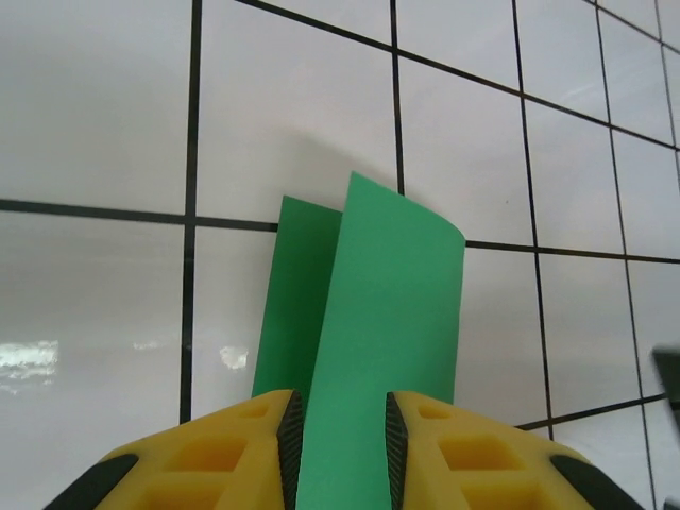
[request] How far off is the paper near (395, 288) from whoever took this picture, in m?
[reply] Somewhere near 0.174 m.
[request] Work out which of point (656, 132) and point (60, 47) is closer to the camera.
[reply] Should be point (60, 47).
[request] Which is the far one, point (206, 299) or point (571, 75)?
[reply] It would be point (571, 75).
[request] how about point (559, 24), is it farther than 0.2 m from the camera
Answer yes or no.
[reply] yes
